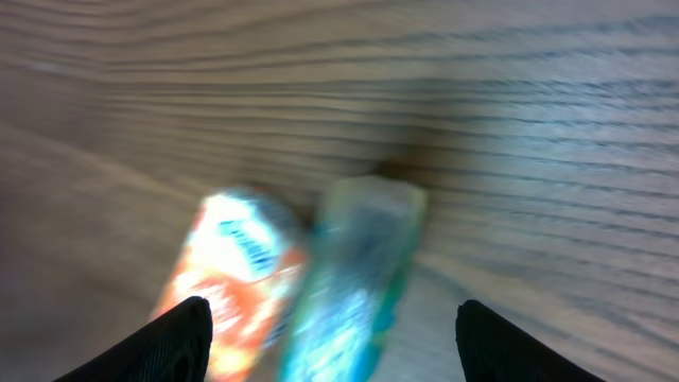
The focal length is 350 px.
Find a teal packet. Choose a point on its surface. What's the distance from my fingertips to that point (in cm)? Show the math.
Where the fingertips would meet: at (335, 315), depth ≈ 9.5 cm
Teal packet: at (368, 224), depth ≈ 10.0 cm
Forward = object depth - fingertip depth = 10.0 - 9.5 = 0.5 cm
Right of the fingertips ≈ 0.9 cm
Down from the fingertips ≈ -2.5 cm
Straight-line distance = √(forward² + right² + down²) = √(0.5² + 0.9² + (-2.5)²) = 2.7 cm
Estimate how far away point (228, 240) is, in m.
0.14
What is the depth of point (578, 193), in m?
0.12
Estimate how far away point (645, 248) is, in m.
0.12
